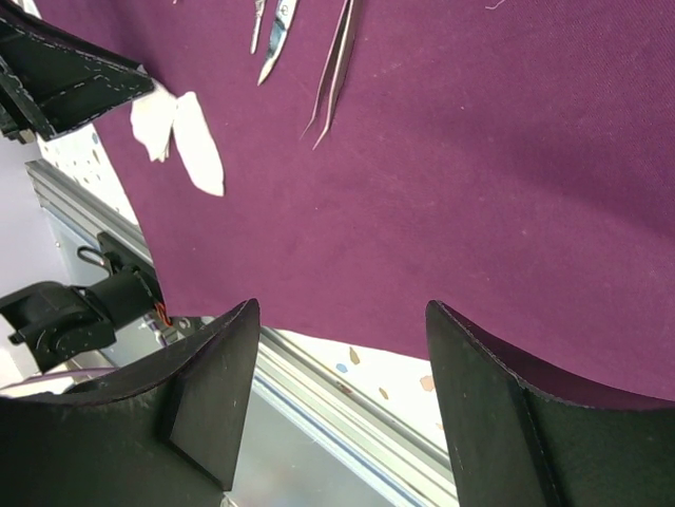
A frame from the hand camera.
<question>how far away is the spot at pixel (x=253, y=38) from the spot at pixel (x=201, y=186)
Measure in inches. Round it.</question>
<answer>6in.</answer>
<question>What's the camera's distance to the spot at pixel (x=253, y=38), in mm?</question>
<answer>251mm.</answer>
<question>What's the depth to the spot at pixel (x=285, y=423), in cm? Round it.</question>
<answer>47cm.</answer>
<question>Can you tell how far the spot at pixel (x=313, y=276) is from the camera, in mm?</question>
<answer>321mm.</answer>
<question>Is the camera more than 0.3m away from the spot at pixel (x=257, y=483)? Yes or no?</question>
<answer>Yes.</answer>
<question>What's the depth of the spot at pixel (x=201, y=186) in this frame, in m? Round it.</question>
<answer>0.36m.</answer>
